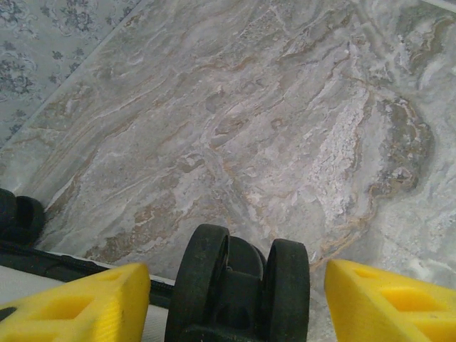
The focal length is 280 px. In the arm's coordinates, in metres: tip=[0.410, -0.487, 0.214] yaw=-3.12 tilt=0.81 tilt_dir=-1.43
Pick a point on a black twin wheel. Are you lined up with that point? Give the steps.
Black twin wheel: at (203, 278)
Going straight down, the gripper lands at: (235, 276)
Offset right in the picture ≈ -0.007 m
Offset up in the picture ≈ 0.000 m
Picture right, in the arm's axes = (cos(yaw), sin(yaw)) = (cos(-3.12), sin(-3.12)) = (-1.000, -0.022)
Picture up, in the arm's axes = (-sin(yaw), cos(yaw)) = (0.022, -1.000)
Move = offset right · picture right + offset up · picture up = -0.007 · (-1.000, -0.022) + 0.000 · (0.022, -1.000) = (0.007, 0.000) m
Target = tip + move = (0.410, -0.487) + (0.007, 0.000) = (0.417, -0.487) m
Distance to move = √(0.007² + 0.000²) = 0.007 m
Lined up (within 0.02 m)? 0.007 < 0.02, so yes
